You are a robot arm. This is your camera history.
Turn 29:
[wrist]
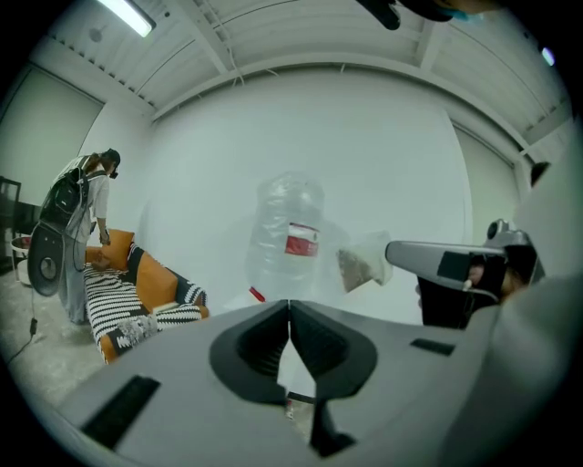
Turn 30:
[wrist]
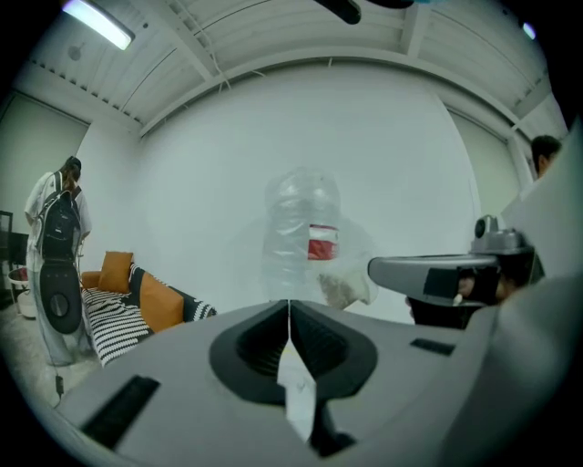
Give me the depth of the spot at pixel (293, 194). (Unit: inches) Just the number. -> 15.4
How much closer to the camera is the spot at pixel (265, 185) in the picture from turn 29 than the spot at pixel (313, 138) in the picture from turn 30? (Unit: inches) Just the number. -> 9.6
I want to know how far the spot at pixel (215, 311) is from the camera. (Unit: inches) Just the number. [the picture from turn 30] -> 30.0
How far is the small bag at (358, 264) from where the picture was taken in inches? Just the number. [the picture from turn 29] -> 5.4
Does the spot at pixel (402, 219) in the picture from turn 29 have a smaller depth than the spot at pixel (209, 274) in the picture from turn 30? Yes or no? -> yes
